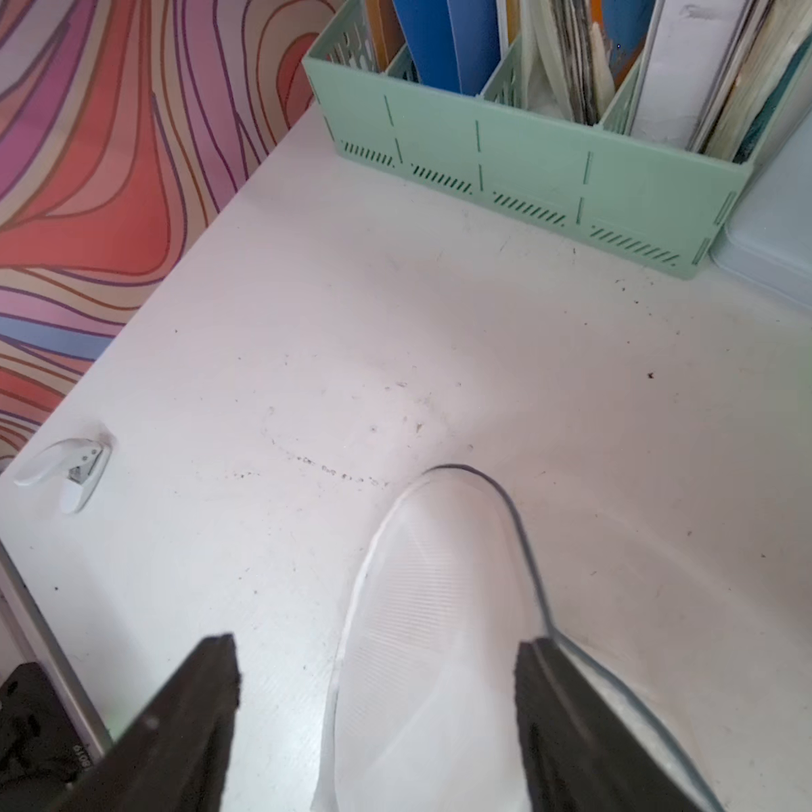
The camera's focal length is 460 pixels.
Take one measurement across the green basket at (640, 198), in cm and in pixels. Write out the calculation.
Actual size: about 33.3 cm
Opposite edges: (309, 49), (734, 202)
Size in the image = sqrt((734 - 309)^2 + (202 - 49)^2) = 452 px
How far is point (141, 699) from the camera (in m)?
0.314
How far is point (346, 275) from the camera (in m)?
0.390
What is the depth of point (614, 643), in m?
0.258
